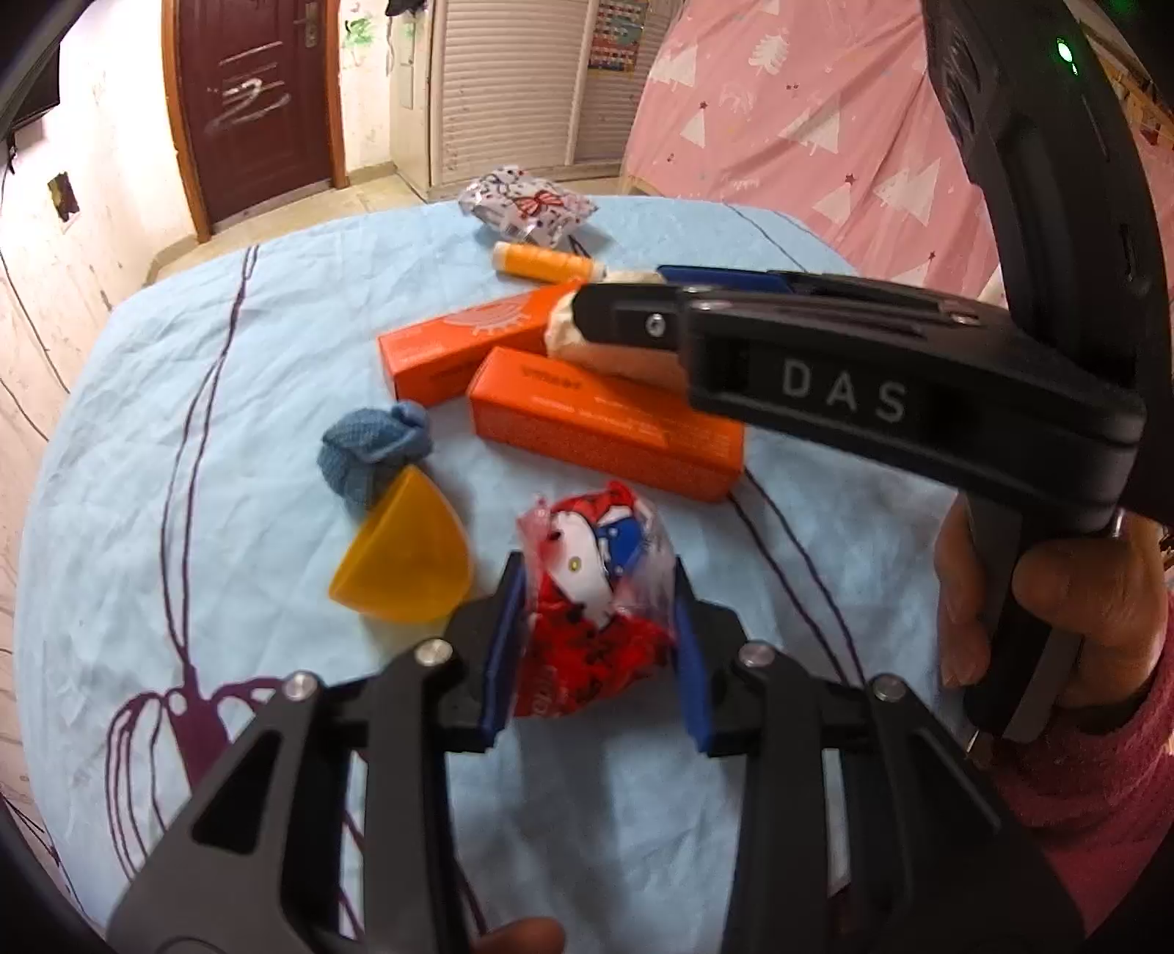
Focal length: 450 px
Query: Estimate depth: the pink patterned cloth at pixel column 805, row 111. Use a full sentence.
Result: Judging by eye, the pink patterned cloth at pixel column 805, row 111 is 38.6 in from the camera.
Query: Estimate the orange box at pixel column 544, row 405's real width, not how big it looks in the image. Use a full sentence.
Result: The orange box at pixel column 544, row 405 measures 1.2 in across.
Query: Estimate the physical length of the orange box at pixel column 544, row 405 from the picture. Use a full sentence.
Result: The maximum extent of the orange box at pixel column 544, row 405 is roughly 3.5 in.
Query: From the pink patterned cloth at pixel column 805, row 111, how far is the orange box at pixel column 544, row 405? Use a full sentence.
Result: The estimated distance from the orange box at pixel column 544, row 405 to the pink patterned cloth at pixel column 805, row 111 is 60.6 in.
